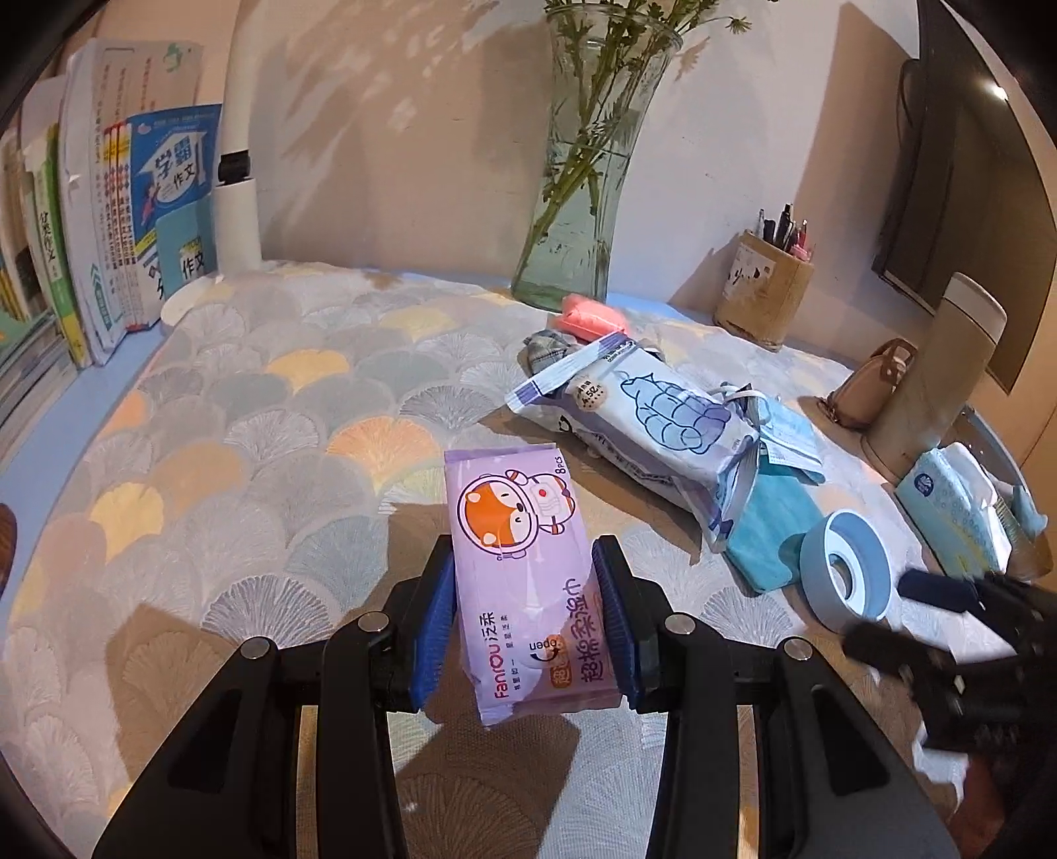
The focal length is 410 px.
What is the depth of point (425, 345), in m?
0.266
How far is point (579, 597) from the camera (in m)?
0.100
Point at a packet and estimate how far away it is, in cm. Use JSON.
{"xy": [530, 600], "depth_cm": 9.8}
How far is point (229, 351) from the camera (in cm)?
22.3
